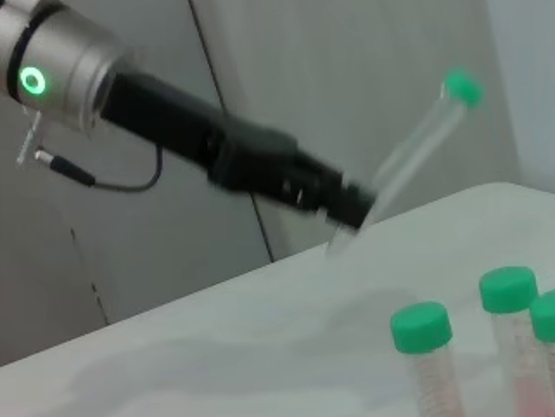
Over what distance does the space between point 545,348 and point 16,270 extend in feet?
6.752

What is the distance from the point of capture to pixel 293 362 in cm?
70.2

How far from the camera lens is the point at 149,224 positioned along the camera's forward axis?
2.291 meters

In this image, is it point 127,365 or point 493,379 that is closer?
point 493,379

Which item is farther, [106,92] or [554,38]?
[554,38]

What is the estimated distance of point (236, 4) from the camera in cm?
189.1

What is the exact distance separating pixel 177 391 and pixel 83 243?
1.621 m

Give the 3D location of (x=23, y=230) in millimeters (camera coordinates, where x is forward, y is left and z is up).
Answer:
(2272, 528, -48)

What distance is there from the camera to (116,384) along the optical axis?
741 mm

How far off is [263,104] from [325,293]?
1169mm

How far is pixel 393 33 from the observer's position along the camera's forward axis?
1.375 meters

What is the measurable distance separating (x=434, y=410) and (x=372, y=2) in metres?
1.088

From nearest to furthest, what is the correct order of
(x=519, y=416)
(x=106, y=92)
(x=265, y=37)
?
(x=519, y=416) < (x=106, y=92) < (x=265, y=37)

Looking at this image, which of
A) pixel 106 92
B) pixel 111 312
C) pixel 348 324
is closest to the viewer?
pixel 106 92

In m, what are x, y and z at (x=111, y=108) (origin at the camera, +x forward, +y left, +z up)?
(0.604, 0.092, 0.056)

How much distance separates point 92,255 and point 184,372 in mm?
1602

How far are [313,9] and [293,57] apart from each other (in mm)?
156

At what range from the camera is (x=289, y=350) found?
0.723 meters

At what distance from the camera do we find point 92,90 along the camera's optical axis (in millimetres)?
595

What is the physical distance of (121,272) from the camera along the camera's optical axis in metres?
2.319

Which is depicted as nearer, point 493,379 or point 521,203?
point 493,379

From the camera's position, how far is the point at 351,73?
154.2 centimetres

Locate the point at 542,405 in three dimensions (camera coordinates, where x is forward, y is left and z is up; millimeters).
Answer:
(383, -99, -74)
